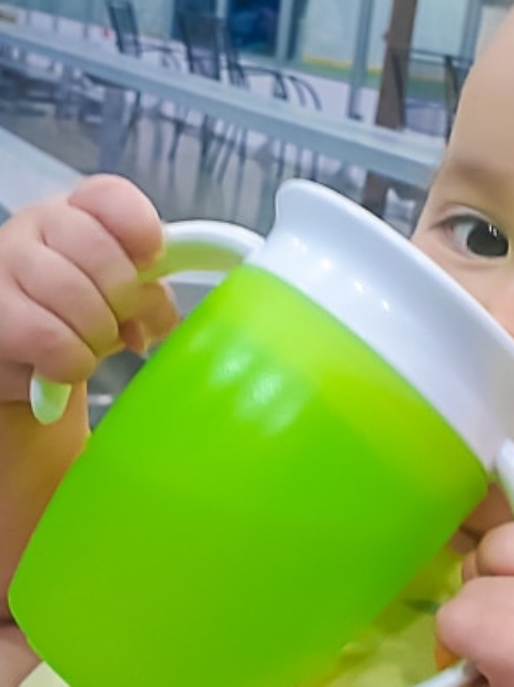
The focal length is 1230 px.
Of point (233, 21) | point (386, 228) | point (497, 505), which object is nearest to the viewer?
point (386, 228)

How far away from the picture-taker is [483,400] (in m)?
0.53

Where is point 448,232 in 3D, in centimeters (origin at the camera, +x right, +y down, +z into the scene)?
(11, -6, 70)

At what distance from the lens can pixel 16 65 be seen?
801cm

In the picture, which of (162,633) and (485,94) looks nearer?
(162,633)

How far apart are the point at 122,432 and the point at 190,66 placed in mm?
8503

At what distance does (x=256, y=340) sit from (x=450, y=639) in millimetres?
156

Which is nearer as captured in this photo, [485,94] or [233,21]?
[485,94]

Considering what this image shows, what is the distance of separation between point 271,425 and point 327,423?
23 millimetres

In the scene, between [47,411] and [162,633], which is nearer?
[162,633]

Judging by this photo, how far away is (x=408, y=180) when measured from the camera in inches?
77.9

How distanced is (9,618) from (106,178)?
44 centimetres

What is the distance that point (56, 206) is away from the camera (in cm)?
71

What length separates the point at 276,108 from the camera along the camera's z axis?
11.2 feet

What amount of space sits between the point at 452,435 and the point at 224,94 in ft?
10.6

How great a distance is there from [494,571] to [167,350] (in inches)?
7.0

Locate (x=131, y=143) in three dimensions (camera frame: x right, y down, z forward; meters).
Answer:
(-0.63, -1.00, 6.36)

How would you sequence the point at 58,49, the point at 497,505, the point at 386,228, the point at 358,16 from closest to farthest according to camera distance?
the point at 386,228, the point at 497,505, the point at 58,49, the point at 358,16

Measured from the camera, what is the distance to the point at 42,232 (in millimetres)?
716

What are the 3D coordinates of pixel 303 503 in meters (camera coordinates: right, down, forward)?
(0.02, 0.07, 0.51)

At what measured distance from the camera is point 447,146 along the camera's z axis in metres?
0.75

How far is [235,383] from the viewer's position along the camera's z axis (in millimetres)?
520

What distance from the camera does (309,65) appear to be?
23.0ft
